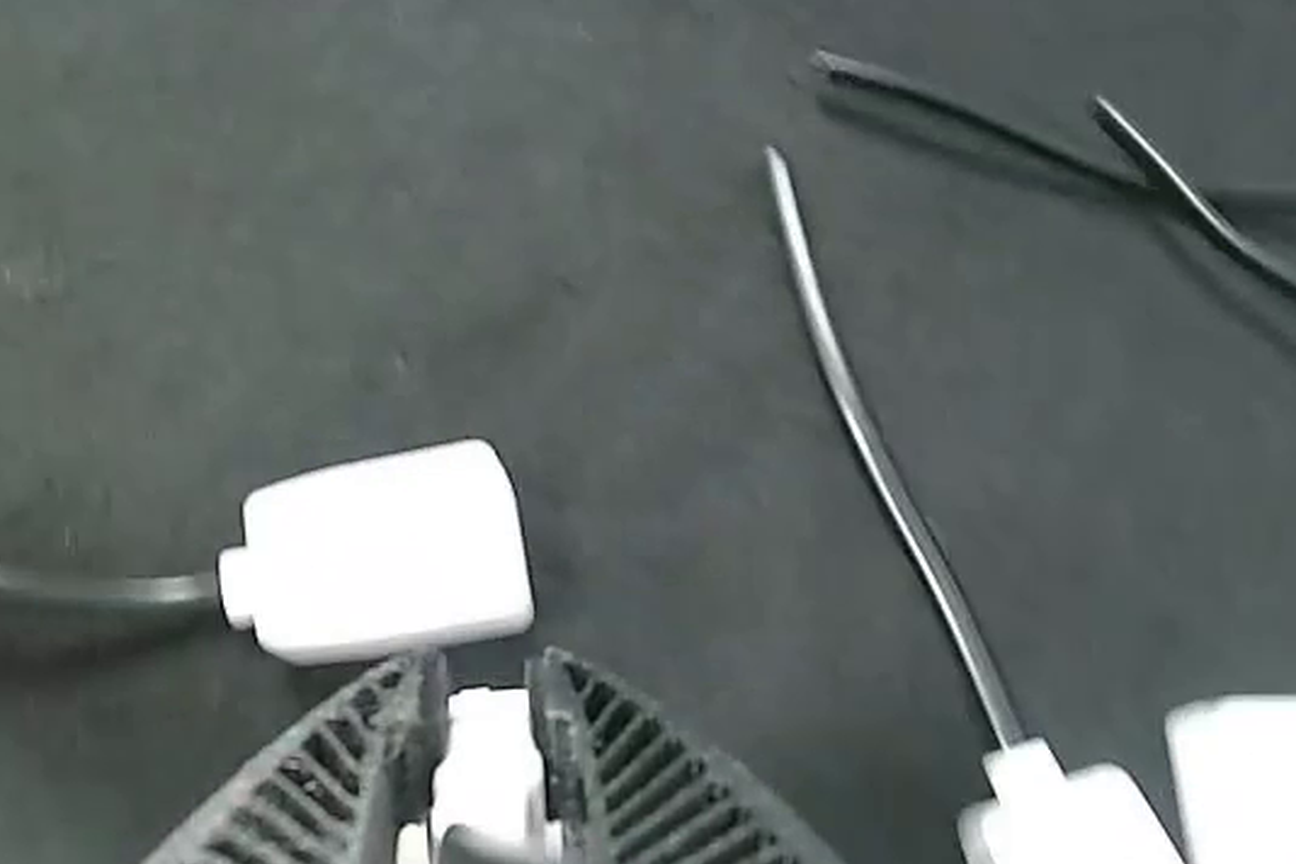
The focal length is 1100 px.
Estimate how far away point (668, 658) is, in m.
0.208
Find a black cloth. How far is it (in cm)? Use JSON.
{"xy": [171, 241], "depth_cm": 23.9}
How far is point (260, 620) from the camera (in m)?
0.202
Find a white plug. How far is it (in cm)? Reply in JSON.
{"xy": [391, 554], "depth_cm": 19.9}
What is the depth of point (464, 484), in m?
0.201
